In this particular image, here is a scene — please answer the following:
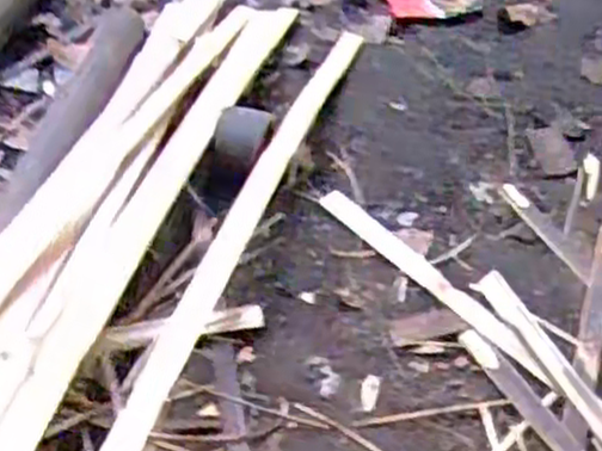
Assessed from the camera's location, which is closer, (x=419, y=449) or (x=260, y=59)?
(x=419, y=449)

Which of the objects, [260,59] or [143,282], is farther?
[260,59]

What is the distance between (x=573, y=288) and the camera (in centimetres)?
84.4

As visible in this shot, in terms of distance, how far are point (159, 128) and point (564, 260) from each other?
1.449ft

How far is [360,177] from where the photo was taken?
964 millimetres

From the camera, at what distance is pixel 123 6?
45.41 inches

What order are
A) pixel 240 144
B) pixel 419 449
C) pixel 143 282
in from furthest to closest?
pixel 240 144
pixel 143 282
pixel 419 449

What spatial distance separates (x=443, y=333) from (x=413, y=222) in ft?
0.50

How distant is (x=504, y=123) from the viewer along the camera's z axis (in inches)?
41.02

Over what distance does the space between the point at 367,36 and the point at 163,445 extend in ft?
2.00

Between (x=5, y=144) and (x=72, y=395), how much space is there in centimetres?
35.9

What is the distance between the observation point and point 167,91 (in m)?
1.07

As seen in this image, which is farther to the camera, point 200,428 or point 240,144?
point 240,144

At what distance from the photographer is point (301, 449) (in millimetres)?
726

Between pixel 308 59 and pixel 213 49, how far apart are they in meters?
0.11

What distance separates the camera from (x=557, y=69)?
1.12 metres

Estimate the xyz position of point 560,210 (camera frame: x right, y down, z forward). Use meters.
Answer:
(0.264, -0.016, 0.924)

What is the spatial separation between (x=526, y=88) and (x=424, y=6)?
0.653 ft

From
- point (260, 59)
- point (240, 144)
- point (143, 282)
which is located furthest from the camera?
point (260, 59)

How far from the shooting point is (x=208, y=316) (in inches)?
31.68

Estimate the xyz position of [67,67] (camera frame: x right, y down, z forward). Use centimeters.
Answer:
(-25.7, -17.3, 107.8)

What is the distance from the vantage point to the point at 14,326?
71.6 centimetres

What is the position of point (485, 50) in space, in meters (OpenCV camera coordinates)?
(0.228, -0.215, 1.146)
